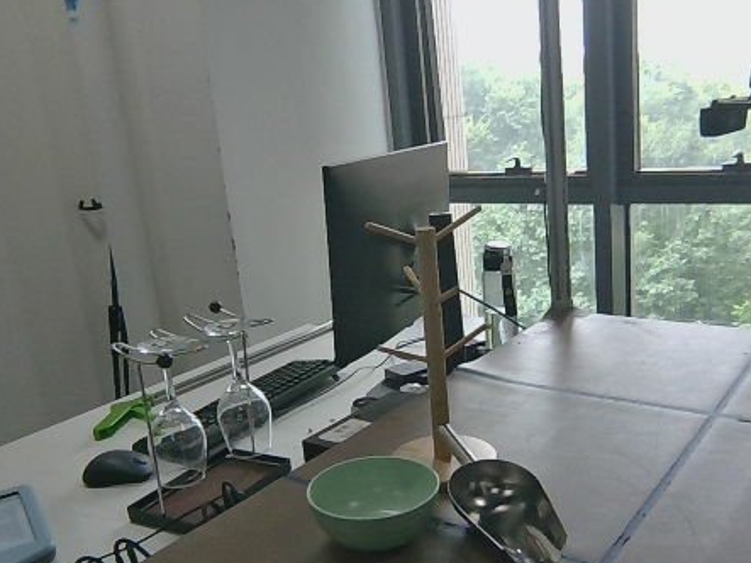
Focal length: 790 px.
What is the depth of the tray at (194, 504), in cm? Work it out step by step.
Physical span ≈ 21.0 cm
Edge pixels: (147, 525), (271, 456)
Span in pixels = √((271 - 147)² + (525 - 456)²) = 142 px
Distance = focal length · physical span / span in pixels = 790 · 21.0 / 142 = 116.8 cm
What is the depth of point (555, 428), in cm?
106.5
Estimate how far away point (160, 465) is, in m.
1.095
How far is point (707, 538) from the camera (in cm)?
77.8
